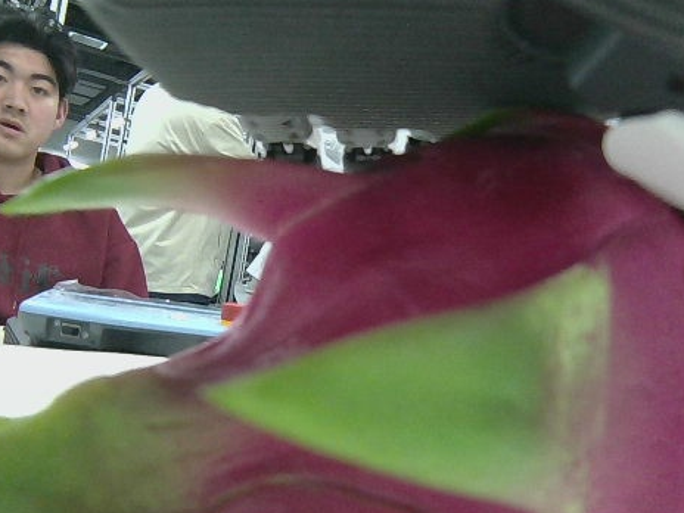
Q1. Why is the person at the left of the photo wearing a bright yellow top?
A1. The top is dark red, not yellow.

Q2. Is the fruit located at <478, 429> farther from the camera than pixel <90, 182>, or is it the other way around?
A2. Pixel <90, 182>

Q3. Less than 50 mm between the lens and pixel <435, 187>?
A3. No

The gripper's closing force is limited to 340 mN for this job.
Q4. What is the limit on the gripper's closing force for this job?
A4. 340 mN.

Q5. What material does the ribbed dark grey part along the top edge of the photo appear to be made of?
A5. Apparently plastic or rubber.

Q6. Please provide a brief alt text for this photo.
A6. Close-up of a dragon fruit beneath a gripper.

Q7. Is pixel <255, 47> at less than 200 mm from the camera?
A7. Yes

